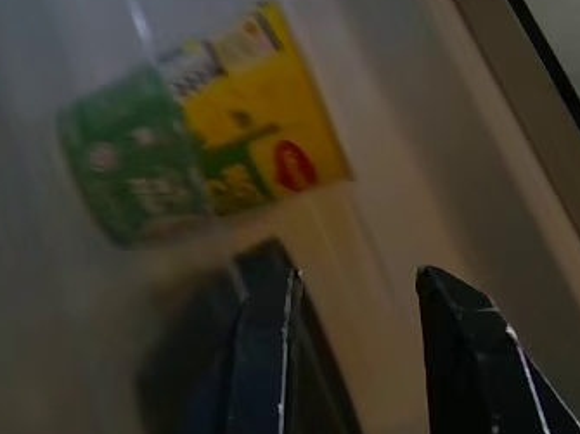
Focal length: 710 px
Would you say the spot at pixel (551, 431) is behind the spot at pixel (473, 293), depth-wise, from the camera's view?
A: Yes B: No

B

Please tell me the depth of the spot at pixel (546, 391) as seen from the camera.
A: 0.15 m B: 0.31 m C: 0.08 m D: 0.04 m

C

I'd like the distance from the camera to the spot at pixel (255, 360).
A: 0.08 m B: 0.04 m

A

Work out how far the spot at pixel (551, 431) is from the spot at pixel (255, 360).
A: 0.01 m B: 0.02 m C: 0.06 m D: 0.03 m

D

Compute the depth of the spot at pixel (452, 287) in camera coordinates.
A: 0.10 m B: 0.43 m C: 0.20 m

A

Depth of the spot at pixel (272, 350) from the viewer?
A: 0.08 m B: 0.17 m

A

